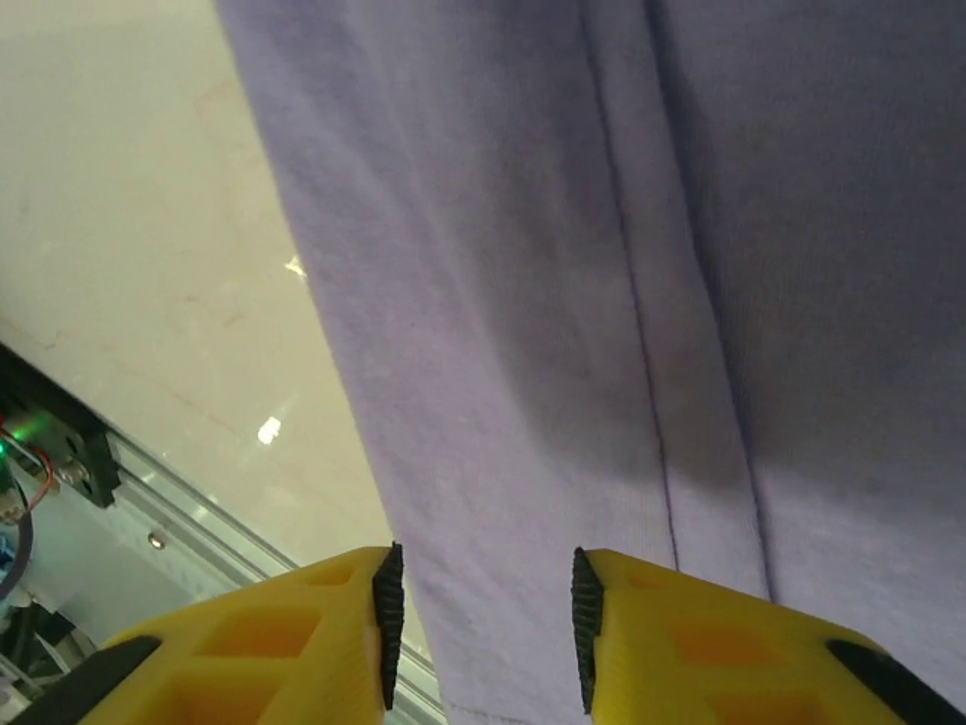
[request] Left or right: where is the t-shirt @ (679, 227) relative to the jaws?
[reply] Right, no doubt.
[request] How far does the t-shirt @ (679, 227) lie from the point of view of this shot (mm)? A rough figure will do.
[reply] The t-shirt @ (679, 227) sits about 84 millimetres away.
[request] up or down, end-effector frame, gripper line to the t-shirt @ (679, 227), how far
[mm] A rough figure will do.
[reply] You need 52 millimetres up.
